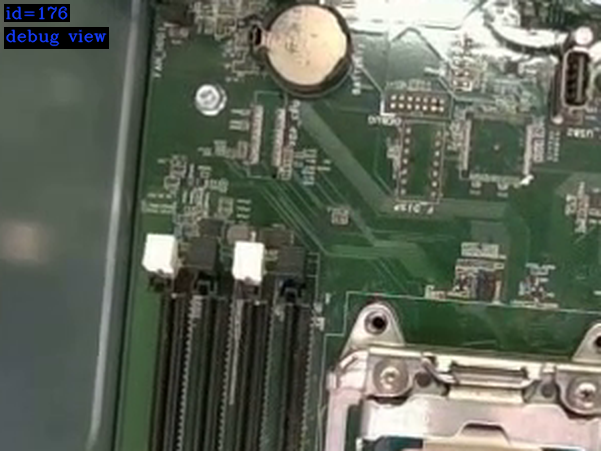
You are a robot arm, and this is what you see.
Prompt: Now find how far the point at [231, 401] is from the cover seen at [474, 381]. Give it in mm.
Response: about 59 millimetres

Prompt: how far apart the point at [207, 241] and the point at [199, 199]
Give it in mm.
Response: about 23 millimetres

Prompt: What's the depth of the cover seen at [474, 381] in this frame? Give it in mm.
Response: about 186 millimetres

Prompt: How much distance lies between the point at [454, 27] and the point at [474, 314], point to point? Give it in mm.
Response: about 72 millimetres

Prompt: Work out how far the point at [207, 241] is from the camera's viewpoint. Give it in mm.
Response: about 187 millimetres

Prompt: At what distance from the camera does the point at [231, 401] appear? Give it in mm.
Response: about 199 millimetres

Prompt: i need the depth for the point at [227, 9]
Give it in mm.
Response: about 210 millimetres

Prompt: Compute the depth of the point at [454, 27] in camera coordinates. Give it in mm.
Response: about 200 millimetres

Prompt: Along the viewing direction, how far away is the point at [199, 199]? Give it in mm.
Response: about 207 millimetres

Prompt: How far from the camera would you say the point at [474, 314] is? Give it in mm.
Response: about 193 millimetres

